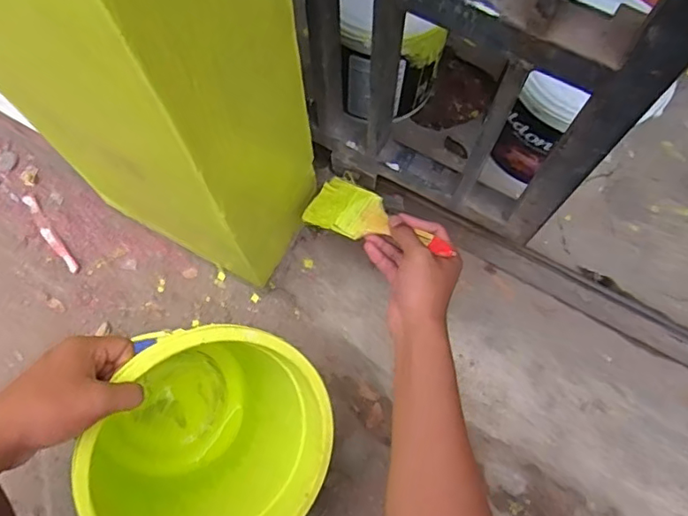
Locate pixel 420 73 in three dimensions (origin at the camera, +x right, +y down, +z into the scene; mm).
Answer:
(99, -240, 739)

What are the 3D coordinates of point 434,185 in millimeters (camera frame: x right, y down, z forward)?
(104, -83, 656)

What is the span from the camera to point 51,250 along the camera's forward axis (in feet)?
2.561

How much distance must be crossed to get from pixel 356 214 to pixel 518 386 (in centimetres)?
29.3

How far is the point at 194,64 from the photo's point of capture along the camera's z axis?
0.355 m

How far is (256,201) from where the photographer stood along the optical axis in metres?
0.558

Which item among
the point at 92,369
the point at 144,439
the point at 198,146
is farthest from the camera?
the point at 144,439

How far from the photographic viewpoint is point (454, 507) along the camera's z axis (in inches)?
16.75

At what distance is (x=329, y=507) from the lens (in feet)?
2.228

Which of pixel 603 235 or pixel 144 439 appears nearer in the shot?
pixel 144 439

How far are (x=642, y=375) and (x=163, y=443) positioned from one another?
582mm

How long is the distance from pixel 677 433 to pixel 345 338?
1.364 ft

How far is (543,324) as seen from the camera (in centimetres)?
71.9

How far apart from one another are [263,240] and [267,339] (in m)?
0.144

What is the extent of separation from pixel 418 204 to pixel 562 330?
0.241 metres

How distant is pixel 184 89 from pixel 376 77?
21.3cm

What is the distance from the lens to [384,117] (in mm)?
598

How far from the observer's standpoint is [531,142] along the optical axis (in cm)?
68.6

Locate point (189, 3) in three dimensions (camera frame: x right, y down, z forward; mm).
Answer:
(-87, -145, 322)

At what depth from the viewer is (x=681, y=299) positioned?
0.734 meters

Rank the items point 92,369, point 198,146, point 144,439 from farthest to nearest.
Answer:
1. point 144,439
2. point 92,369
3. point 198,146

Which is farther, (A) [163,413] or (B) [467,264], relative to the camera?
(B) [467,264]

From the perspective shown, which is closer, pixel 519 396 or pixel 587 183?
pixel 519 396
